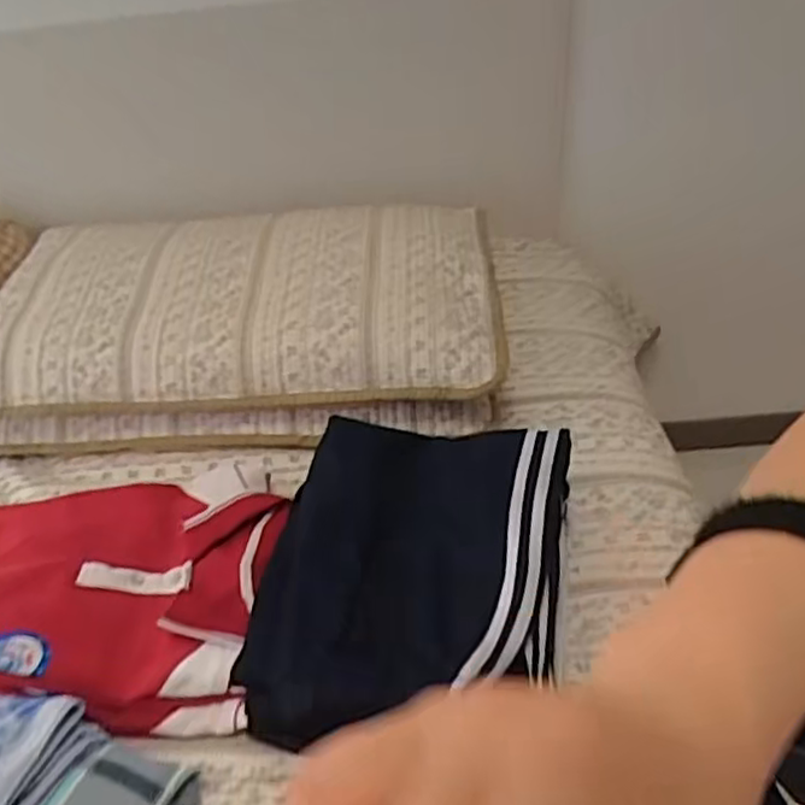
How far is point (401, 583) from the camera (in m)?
0.654
